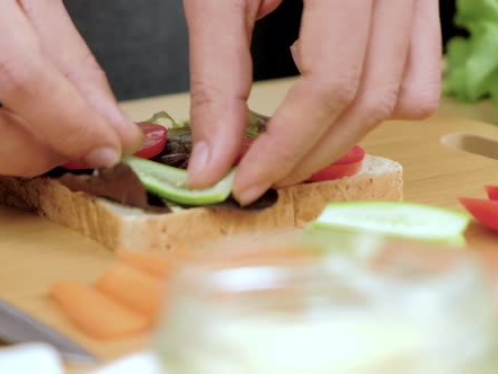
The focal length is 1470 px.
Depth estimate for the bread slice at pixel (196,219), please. About 49.0 cm
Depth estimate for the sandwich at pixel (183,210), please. About 49.1 cm
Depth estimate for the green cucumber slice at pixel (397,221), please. About 46.0 cm
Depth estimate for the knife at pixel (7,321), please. About 40.9 cm
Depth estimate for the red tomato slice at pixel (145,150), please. About 52.4 cm
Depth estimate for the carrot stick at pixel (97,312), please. About 42.1 cm
